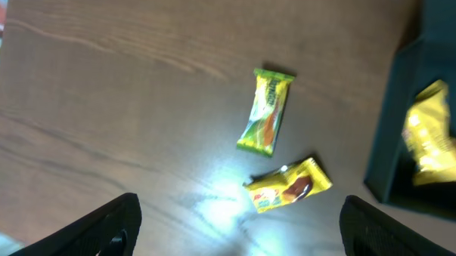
To come at the yellow Apollo packet located at <299, 180> from its side facing the gripper, should you approach it from its right or left, in the camera's view?
left
Suppose the image is rotated 180 degrees. Which of the green packet located at <257, 139> or the yellow Apollo packet located at <299, 180> would end up nearer the bottom edge?
the green packet
